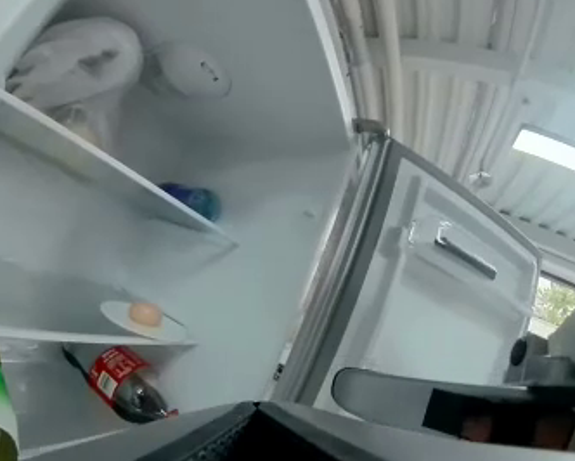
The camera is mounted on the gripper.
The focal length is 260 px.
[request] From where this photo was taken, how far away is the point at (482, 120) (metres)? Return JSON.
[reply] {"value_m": 1.71}
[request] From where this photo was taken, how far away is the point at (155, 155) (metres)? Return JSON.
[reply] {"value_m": 0.55}
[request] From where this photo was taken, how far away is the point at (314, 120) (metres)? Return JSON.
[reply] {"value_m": 0.42}
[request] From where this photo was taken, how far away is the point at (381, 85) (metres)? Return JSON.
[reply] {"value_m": 1.65}
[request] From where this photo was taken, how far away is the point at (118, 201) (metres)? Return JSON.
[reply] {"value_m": 0.50}
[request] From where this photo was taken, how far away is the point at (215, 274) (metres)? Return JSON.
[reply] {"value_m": 0.47}
